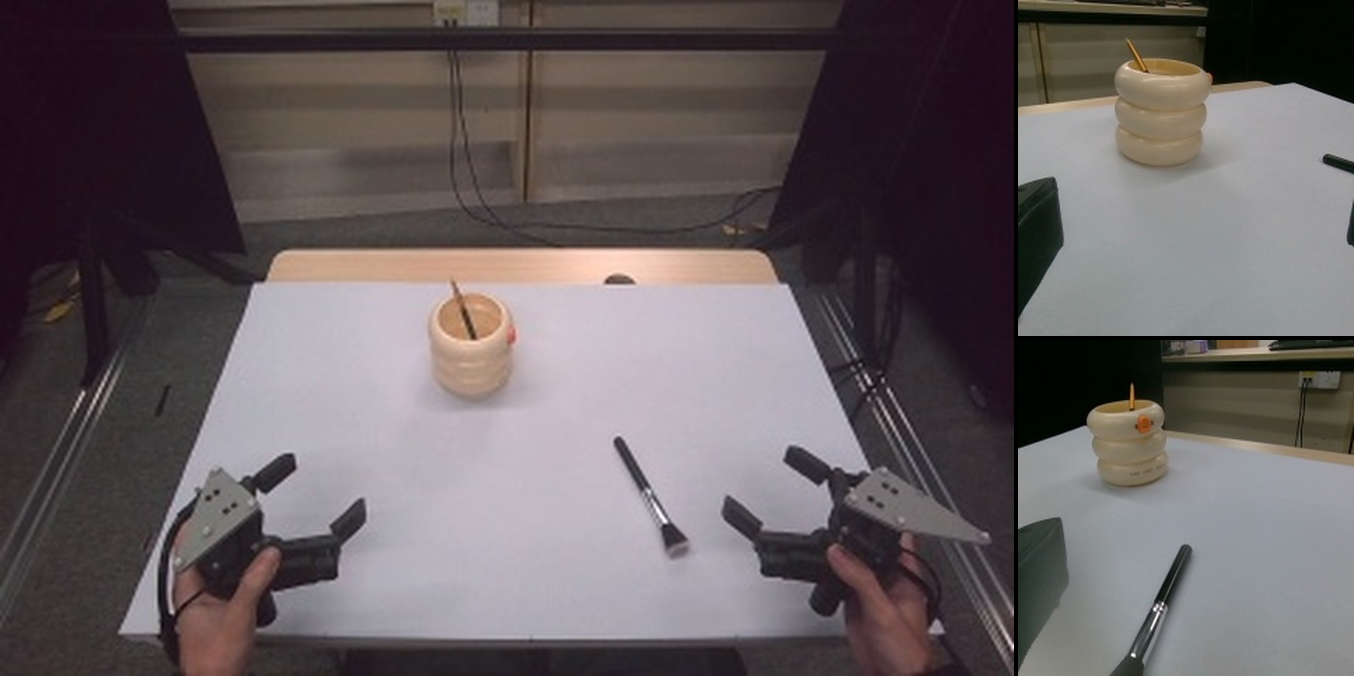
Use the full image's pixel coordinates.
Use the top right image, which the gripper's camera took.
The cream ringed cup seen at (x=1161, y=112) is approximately 9.7 centimeters in width.
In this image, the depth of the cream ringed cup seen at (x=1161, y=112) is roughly 30.2 centimeters.
